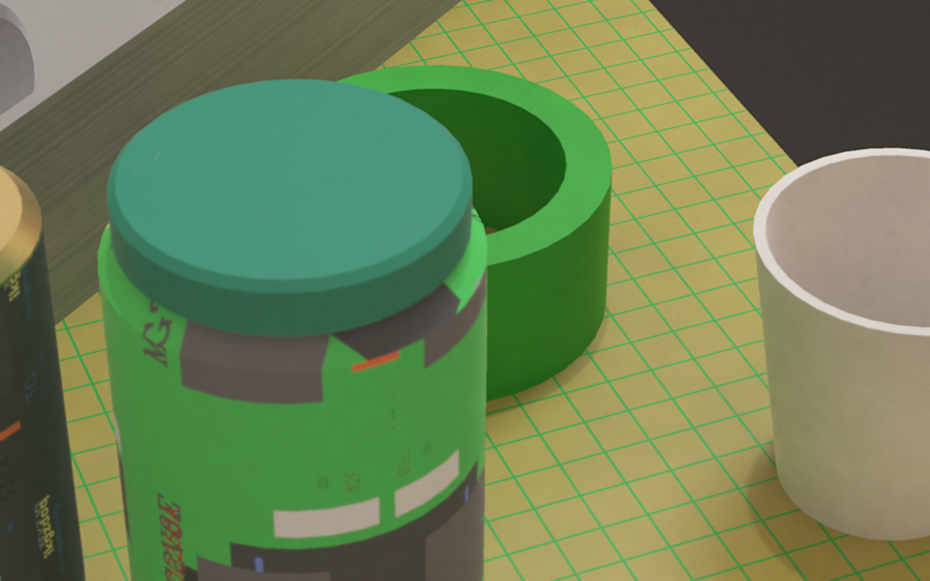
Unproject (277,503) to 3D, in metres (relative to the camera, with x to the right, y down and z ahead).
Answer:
(-0.040, 0.046, 0.549)

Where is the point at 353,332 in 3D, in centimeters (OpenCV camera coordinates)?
(-2.3, 0.9, 52.9)

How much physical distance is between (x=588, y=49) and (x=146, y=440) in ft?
1.13

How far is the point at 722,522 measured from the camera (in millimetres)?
678

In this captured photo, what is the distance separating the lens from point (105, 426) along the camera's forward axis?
708 millimetres

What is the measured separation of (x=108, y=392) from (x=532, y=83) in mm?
155

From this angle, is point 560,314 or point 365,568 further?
point 560,314

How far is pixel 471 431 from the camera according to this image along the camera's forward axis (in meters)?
0.57

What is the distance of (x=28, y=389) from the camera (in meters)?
0.59

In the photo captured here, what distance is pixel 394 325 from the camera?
53.3 centimetres

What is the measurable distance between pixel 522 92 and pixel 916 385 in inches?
6.97

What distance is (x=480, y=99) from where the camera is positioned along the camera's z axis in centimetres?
75.5

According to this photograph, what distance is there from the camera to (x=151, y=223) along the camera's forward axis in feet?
1.75

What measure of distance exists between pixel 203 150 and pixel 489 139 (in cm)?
21.8

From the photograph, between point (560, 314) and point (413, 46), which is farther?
point (413, 46)

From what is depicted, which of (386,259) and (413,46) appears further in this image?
(413,46)

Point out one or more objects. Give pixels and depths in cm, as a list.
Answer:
- jar (297,340): 52.7 cm

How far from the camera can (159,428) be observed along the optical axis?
54.9 cm
